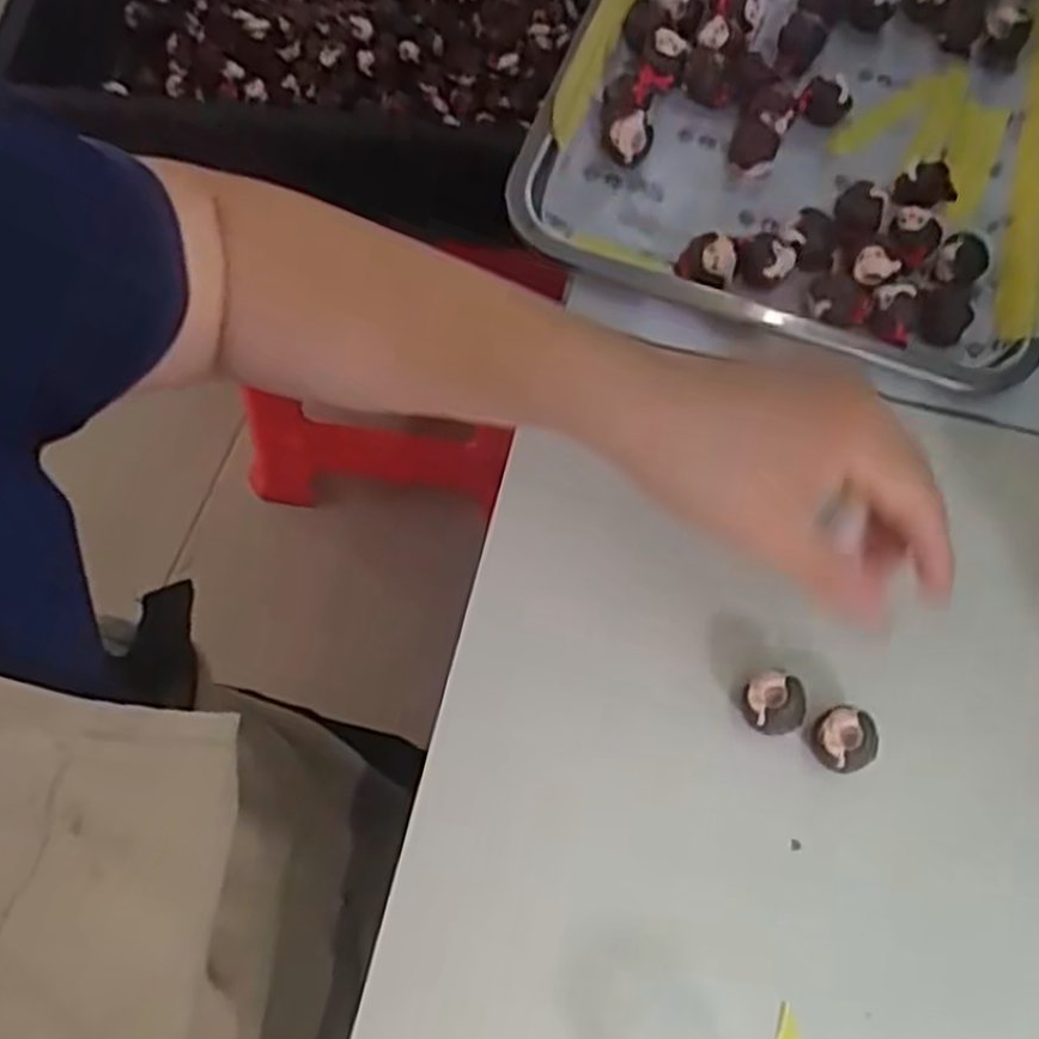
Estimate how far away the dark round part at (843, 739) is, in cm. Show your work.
Edges: (807, 739), (879, 739)
Actual span: about 2.7 cm
Span in pixels = 879 - 807 = 72 px
Focal length: about 930 px
Distance from the camera = focal length * actual span / span in pixels = 930 * 2.7 / 72 = 34.9 cm
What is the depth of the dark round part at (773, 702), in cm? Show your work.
Edges: (739, 702), (806, 702)
Actual span: about 2.6 cm
Span in pixels = 806 - 739 = 67 px
Distance from the camera = focal length * actual span / span in pixels = 930 * 2.6 / 67 = 36.1 cm
